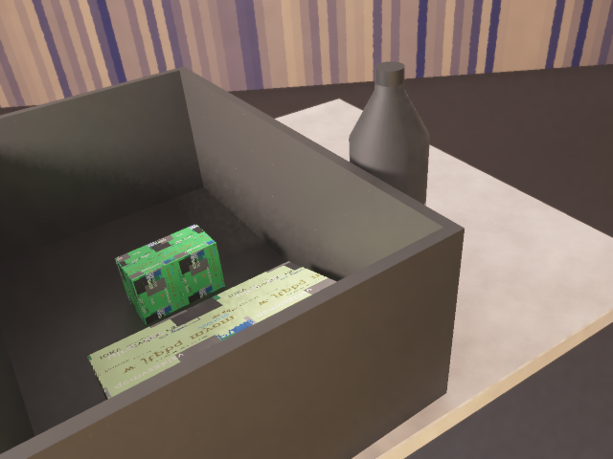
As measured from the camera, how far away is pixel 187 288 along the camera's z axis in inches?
29.15

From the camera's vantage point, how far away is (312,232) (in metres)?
0.708

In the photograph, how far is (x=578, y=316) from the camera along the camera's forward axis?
2.259 ft

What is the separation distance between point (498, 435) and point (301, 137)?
1.310 m

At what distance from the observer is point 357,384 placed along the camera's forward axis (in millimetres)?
498

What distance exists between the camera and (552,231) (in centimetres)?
83.3

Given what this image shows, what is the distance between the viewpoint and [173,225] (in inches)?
36.11

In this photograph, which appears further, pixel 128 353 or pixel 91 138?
pixel 91 138

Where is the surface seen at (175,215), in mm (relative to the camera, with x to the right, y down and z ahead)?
(-221, -23, 941)

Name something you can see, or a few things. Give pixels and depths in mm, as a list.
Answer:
- box (170, 273): 713 mm

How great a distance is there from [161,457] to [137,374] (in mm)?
170

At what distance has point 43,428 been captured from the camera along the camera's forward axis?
0.605 m

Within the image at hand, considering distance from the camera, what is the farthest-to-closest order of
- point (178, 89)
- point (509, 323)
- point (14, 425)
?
point (178, 89), point (509, 323), point (14, 425)

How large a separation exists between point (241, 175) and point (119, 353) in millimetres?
335

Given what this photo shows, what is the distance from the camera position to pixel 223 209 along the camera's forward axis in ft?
3.100

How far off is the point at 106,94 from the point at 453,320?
61.1cm

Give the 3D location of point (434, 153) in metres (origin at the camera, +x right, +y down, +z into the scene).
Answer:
(0.243, -0.145, 1.062)

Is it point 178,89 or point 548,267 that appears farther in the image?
point 178,89
